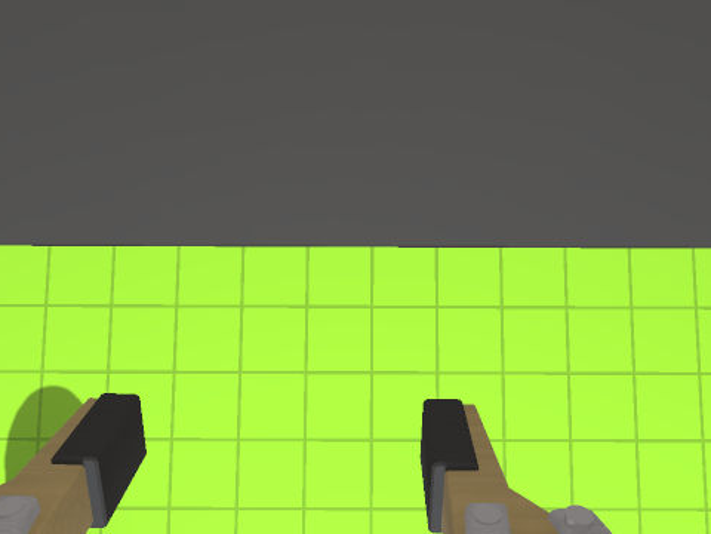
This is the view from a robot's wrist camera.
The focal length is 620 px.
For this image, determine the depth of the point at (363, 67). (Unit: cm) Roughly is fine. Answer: 29 centimeters
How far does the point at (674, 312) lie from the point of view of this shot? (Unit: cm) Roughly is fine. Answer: 27 centimeters
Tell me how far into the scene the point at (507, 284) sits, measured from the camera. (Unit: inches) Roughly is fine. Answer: 11 inches
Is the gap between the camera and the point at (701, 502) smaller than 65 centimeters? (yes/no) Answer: yes
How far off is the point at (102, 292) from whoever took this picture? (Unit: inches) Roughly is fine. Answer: 11 inches
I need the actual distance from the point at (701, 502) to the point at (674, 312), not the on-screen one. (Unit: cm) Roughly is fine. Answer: 8 centimeters
